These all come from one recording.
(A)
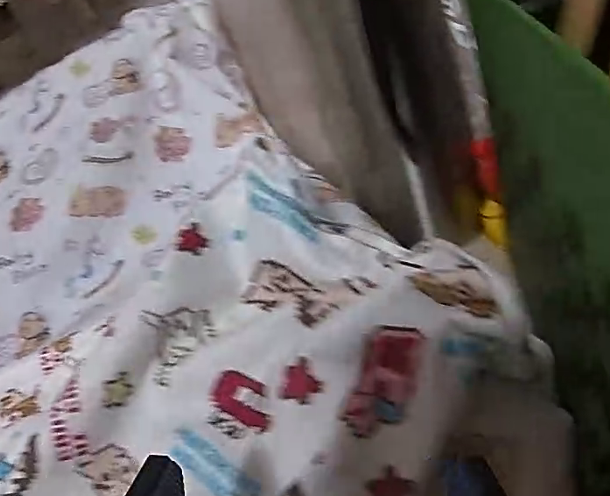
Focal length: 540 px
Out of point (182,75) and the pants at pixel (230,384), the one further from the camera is point (182,75).
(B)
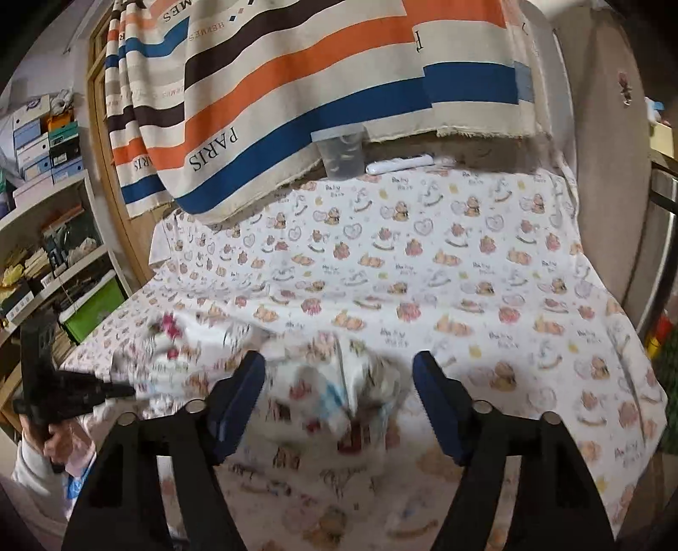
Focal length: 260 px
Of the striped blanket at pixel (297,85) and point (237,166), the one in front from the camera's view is the striped blanket at pixel (297,85).
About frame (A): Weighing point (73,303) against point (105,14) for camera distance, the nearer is point (73,303).
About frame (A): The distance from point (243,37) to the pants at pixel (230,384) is 27.1 cm.
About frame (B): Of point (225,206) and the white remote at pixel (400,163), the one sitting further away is point (225,206).
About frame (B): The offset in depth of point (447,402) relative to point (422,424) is -11.9 cm.
